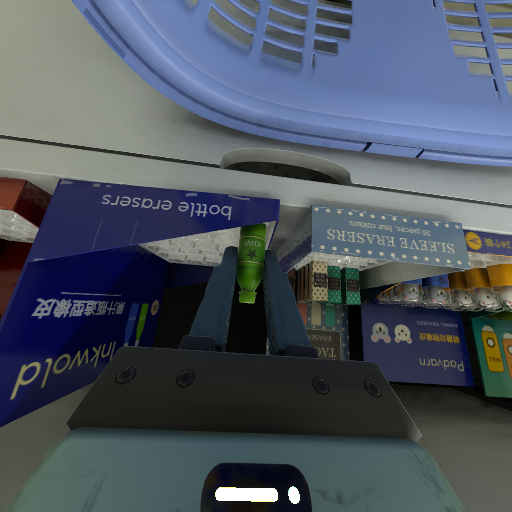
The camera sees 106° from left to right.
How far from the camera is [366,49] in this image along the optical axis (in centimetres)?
16.1

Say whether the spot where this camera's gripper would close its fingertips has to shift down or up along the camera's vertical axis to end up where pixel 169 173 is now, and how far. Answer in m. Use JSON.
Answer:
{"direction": "up", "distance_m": 0.065}

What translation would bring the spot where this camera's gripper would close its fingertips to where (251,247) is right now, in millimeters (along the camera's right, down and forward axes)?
(2, -7, -23)

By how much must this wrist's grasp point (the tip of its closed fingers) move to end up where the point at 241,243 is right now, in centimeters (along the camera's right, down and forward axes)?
(-0.6, -1.1, -1.9)

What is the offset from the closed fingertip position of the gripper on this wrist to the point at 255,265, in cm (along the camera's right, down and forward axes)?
(0.5, 0.6, -2.5)

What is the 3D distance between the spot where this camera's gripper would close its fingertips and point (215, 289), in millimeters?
69

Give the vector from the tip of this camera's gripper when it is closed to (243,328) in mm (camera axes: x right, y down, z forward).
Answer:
(-22, 157, 248)

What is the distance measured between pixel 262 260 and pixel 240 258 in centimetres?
1.7

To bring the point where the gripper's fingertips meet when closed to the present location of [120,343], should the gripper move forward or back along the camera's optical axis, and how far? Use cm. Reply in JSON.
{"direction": "forward", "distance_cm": 5.8}

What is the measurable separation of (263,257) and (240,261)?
0.018m

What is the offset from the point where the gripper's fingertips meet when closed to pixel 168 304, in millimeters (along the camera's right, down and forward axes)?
(-184, 104, 246)

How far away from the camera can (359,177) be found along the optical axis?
0.543 ft

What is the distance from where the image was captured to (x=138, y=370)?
5.1 centimetres

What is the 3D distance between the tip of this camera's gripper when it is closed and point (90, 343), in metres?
0.174

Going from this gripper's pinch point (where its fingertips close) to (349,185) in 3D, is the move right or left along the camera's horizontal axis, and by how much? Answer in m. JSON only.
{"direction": "right", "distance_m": 0.087}

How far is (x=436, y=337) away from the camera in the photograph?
0.911 feet

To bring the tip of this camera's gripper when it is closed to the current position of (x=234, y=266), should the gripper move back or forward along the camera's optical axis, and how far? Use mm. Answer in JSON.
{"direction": "back", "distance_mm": 37}

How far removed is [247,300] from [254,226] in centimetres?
5.7

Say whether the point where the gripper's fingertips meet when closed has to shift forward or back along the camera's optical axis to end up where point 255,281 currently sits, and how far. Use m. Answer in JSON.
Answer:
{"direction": "back", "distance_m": 0.026}

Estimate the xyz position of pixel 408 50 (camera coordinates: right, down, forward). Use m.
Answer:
(0.130, -0.175, 0.163)
